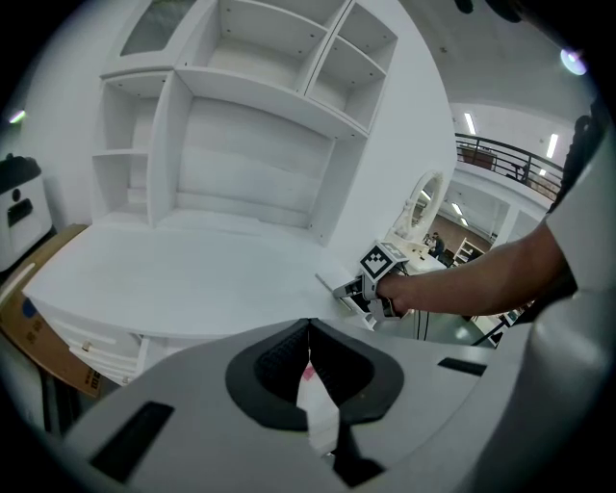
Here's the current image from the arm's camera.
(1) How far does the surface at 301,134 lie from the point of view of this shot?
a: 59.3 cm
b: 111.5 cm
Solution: a
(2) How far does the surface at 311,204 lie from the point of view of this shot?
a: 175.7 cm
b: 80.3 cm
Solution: b
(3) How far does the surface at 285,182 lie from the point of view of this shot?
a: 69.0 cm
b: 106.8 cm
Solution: a
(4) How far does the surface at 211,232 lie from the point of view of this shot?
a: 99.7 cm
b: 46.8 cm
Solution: b
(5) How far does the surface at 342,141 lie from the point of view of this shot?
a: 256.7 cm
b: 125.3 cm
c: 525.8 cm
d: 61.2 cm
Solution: d
